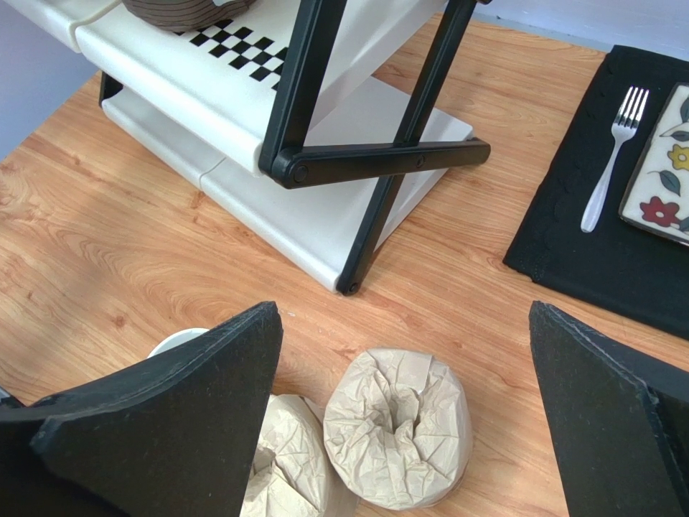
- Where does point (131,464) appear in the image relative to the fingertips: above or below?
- Below.
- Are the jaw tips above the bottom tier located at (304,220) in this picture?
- No.
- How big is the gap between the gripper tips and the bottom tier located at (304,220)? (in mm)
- 380 mm.
